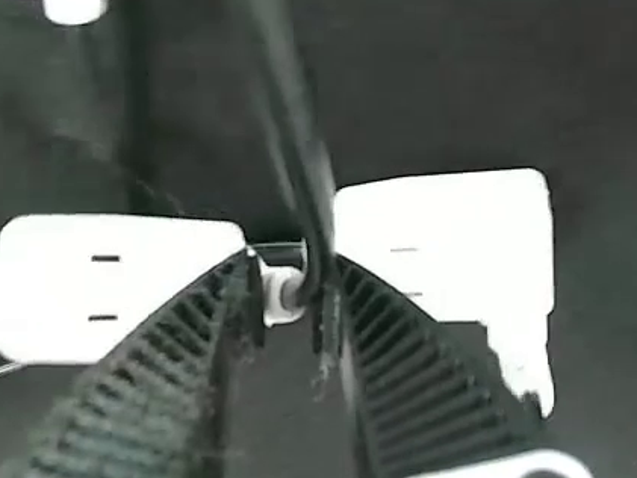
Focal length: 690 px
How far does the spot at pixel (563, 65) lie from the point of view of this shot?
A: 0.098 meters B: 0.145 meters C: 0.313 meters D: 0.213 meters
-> B: 0.145 meters
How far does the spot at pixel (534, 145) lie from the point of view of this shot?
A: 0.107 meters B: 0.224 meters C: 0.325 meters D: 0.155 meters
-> D: 0.155 meters
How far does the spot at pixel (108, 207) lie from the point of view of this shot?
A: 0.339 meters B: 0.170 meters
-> B: 0.170 meters
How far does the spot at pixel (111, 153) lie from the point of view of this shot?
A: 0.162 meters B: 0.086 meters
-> A: 0.162 meters
